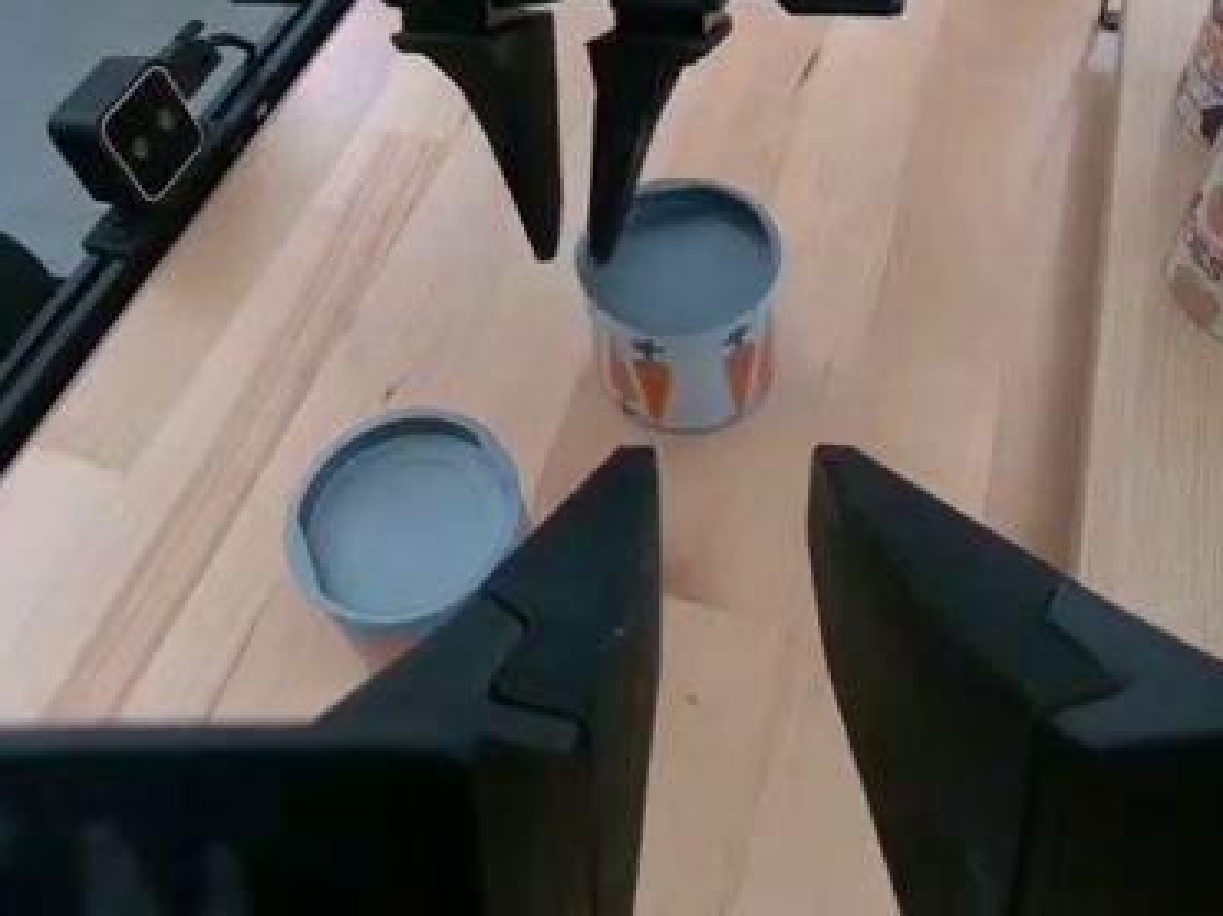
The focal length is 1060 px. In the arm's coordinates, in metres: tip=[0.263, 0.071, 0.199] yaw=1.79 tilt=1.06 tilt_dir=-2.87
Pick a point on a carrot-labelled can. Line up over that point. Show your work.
Carrot-labelled can: pixel (684, 317)
Where the gripper would land: (755, 905)
Gap right in the image: about -0.013 m
Gap up in the image: about 0.153 m
Image right, in the arm's axes = (cos(yaw), sin(yaw)) = (cos(1.79), sin(1.79)) = (-0.217, 0.976)
Image up, in the arm's axes = (-sin(yaw), cos(yaw)) = (-0.976, -0.217)
Move = gap right * image right + gap up * image up = -0.013 * (-0.217, 0.976) + 0.153 * (-0.976, -0.217) = (-0.147, -0.046) m
Goal = tip + move = (0.263, 0.071) + (-0.147, -0.046) = (0.116, 0.025) m
Distance to move = sqrt((-0.147)^2 + (-0.046)^2) = 0.154 m
Lined up before moving (within 0.02 m)? 0.154 >= 0.02, so no
